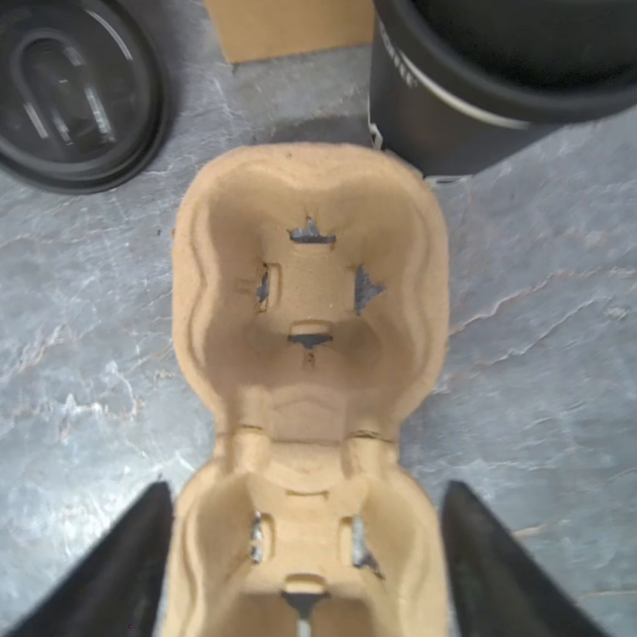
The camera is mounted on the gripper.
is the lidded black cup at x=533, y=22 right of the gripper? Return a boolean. true
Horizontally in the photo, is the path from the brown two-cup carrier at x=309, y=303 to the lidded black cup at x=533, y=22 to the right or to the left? right
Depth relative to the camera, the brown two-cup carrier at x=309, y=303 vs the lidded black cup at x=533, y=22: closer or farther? farther
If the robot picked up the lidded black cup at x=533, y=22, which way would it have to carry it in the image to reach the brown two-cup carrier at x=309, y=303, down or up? down
